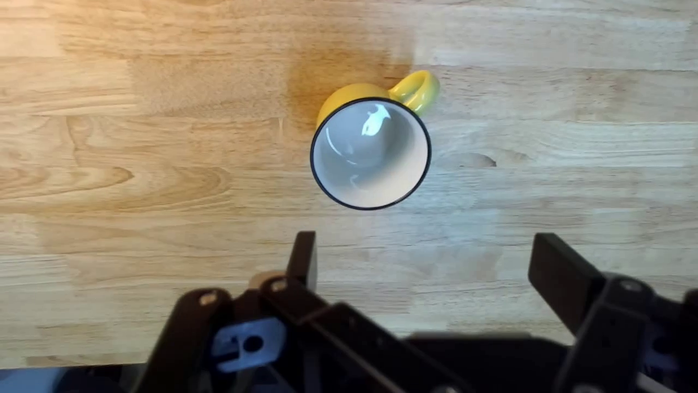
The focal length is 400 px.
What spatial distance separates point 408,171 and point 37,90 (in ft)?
1.102

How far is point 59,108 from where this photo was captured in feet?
1.192

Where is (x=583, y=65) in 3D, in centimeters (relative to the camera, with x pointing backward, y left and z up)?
(-38.3, -22.2, 12.7)

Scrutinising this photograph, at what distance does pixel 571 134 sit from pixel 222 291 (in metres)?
0.413

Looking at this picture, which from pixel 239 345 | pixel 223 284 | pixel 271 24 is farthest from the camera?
pixel 223 284

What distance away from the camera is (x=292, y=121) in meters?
0.385

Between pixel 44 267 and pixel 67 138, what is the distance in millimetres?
163

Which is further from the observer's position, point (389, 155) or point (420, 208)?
point (420, 208)

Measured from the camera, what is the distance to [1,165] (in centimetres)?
38.4

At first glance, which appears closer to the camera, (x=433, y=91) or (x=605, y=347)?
(x=605, y=347)

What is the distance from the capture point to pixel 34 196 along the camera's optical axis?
40.1 cm

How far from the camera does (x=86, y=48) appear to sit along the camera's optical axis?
13.49 inches

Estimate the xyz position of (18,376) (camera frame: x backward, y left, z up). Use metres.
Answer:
(-1.187, 0.987, -0.526)

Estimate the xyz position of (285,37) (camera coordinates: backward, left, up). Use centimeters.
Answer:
(-35.0, 5.8, 14.1)

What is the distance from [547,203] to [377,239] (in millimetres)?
196

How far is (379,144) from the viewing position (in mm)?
395

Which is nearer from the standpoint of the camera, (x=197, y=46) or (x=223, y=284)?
(x=197, y=46)

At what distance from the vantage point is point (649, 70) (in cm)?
39.0

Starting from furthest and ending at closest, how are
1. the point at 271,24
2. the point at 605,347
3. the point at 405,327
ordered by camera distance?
the point at 405,327 → the point at 271,24 → the point at 605,347

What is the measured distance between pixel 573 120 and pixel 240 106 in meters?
0.332

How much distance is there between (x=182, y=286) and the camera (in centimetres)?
46.7

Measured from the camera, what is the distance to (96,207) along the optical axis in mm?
411

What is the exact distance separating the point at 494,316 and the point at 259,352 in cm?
47.8
